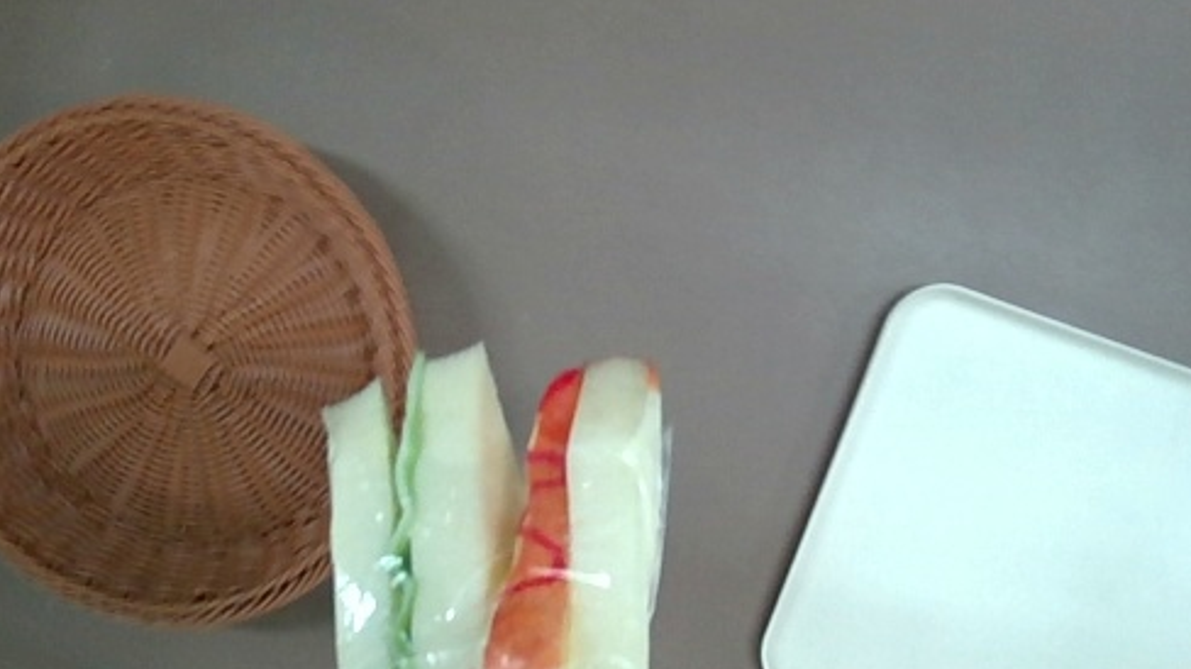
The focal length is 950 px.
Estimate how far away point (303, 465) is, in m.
0.561
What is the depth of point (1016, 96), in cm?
53.0
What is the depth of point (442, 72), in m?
0.543
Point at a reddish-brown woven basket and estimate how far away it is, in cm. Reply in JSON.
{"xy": [147, 291], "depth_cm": 55.1}
